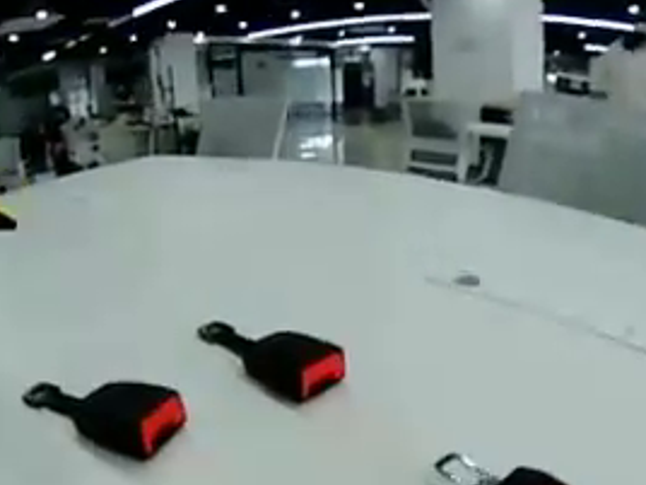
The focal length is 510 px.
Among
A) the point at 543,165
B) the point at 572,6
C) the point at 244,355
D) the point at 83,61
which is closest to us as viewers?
the point at 244,355

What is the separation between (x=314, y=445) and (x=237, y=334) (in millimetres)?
165

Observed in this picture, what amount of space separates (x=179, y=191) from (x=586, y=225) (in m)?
0.89

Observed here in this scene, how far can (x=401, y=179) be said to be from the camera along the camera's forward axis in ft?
4.07

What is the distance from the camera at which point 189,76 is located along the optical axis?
633.4cm

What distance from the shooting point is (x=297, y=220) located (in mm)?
856

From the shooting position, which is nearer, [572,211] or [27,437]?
[27,437]

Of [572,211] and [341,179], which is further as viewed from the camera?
[341,179]

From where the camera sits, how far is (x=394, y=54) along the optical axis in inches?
247.35

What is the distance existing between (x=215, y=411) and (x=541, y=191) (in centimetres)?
99.9

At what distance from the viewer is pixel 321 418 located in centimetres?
34.3

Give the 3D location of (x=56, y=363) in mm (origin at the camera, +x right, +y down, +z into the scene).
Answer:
(-247, 104, 417)

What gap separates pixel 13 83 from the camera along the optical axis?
18.596 ft

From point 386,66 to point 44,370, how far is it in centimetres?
648.4

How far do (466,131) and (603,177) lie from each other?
2318 millimetres

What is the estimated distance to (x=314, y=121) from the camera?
20.611 ft

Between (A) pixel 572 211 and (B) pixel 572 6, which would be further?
(B) pixel 572 6

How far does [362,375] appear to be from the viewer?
0.40m

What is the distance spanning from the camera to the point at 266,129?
168.0cm

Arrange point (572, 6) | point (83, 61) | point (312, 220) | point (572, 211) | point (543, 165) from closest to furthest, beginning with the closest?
1. point (312, 220)
2. point (572, 211)
3. point (543, 165)
4. point (572, 6)
5. point (83, 61)

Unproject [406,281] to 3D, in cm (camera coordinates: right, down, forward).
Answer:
(9.8, 4.3, 59.6)

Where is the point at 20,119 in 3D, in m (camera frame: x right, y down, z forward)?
(-3.854, -1.848, 5.778)

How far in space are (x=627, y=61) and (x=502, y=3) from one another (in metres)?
3.01
